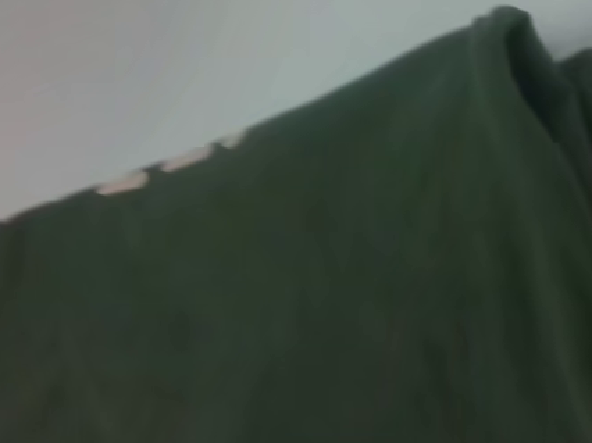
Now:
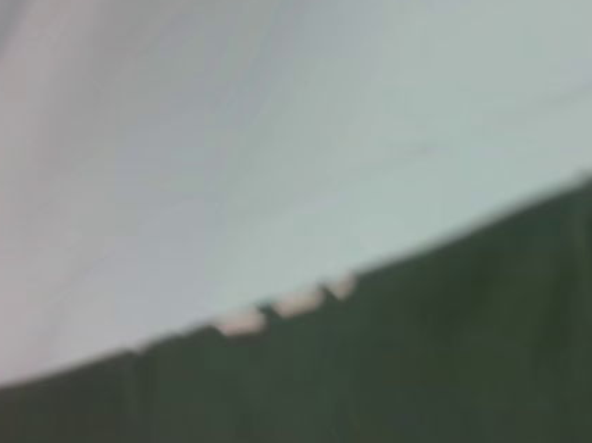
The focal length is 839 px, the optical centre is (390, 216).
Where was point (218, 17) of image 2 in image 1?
[96, 9]
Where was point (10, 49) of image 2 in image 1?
out of view
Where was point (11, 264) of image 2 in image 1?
out of view
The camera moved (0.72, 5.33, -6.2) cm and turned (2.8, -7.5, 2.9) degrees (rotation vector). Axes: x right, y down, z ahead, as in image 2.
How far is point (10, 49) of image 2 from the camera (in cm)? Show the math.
In image 1: out of view, so can't triangulate
Estimated depth ≈ 94.8 cm
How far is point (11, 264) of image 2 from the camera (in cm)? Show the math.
In image 1: out of view, so can't triangulate
Estimated depth ≈ 64.3 cm
